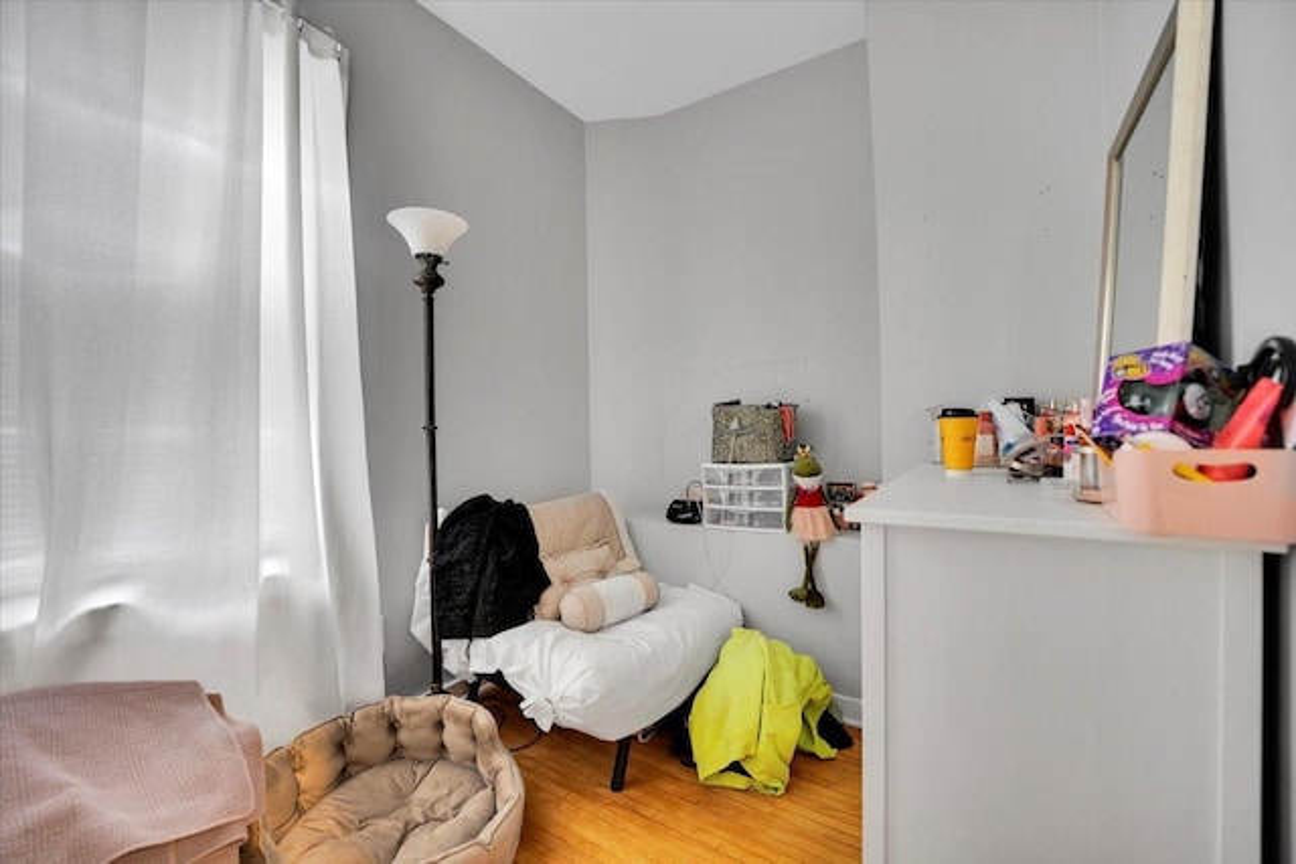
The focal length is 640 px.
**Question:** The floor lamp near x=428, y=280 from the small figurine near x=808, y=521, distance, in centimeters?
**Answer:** 161.1

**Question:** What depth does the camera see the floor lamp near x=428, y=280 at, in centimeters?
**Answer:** 207.0

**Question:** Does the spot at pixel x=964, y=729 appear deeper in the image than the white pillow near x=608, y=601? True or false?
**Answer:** false

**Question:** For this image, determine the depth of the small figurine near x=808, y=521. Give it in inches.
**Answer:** 95.7

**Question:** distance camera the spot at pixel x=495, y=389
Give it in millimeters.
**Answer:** 2757

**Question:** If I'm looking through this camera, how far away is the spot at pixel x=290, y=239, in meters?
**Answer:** 1.903

